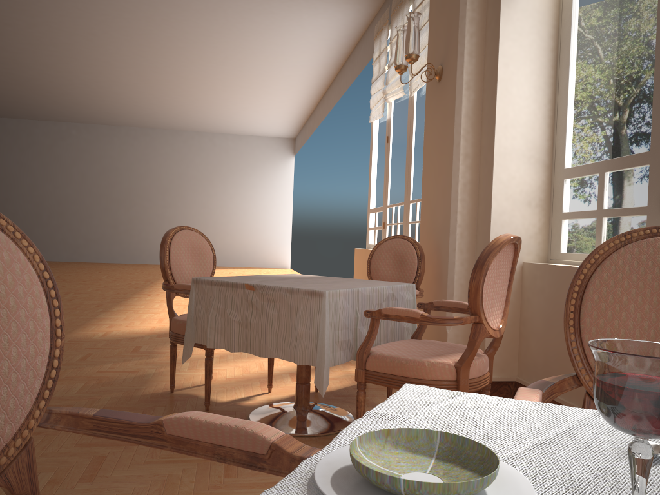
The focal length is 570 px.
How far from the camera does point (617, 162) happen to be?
2657 mm

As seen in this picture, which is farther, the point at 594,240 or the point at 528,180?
the point at 528,180

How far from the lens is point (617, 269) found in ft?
3.76

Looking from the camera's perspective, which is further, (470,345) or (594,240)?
(594,240)

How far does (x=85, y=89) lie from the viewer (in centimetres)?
1257

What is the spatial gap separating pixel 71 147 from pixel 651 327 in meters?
17.6

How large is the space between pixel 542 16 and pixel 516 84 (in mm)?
407

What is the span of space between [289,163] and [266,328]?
15.5 metres

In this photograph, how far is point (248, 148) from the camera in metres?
17.3

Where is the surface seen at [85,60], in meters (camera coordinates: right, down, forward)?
(-4.47, -3.54, 10.44)

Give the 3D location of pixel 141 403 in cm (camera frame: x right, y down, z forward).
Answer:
(-97, 77, 294)

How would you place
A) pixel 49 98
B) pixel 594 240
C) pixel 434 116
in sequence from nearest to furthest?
pixel 594 240 < pixel 434 116 < pixel 49 98

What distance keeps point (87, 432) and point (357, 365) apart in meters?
1.58

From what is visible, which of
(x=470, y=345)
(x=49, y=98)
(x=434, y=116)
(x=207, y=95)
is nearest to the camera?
(x=470, y=345)

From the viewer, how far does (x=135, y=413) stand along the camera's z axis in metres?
0.85

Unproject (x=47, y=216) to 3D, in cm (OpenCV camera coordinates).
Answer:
(-810, -109, 1637)

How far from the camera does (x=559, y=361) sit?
2.80 meters

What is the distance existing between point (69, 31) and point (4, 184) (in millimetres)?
8953

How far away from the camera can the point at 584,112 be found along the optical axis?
293cm

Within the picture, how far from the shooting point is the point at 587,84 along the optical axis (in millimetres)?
2918

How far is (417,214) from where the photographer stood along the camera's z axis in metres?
5.49

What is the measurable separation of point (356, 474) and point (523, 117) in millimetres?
3043

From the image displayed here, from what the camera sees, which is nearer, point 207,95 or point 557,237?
point 557,237
